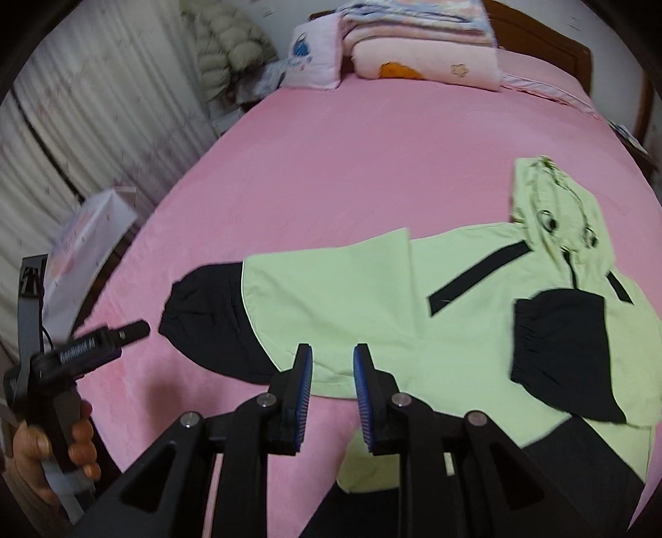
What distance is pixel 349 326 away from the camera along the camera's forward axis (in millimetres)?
280

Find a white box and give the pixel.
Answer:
(91, 232)

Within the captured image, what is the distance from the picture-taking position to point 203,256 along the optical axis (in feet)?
1.415

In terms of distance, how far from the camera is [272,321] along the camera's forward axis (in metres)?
0.315

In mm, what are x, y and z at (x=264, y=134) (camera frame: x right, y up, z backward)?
(-208, 465, -664)

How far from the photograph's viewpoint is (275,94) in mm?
918

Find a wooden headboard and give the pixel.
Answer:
(550,46)

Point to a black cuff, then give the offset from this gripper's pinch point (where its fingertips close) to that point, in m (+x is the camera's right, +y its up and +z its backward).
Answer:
(207, 327), offset (-0.185, -0.025, -0.212)

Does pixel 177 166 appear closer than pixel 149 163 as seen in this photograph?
No

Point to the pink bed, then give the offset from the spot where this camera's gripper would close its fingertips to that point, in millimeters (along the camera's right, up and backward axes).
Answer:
(331, 157), offset (-1, 315, -376)

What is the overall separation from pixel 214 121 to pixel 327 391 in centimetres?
189.8

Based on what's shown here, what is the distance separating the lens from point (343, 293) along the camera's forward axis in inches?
12.12

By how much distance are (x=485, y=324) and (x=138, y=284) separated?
0.642 meters

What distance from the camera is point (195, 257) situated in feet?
1.437

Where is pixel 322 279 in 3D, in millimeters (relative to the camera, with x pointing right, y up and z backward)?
(-11, 7, -327)

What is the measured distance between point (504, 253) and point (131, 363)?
25.17 inches

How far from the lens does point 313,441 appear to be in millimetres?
238

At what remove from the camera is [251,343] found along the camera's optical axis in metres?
0.310

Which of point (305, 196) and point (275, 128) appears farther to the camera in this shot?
point (275, 128)

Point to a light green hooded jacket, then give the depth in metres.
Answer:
(372, 298), 0.292 metres

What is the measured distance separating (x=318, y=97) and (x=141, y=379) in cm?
101.2

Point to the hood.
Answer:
(550, 207)

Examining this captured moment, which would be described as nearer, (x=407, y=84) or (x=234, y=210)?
(x=234, y=210)
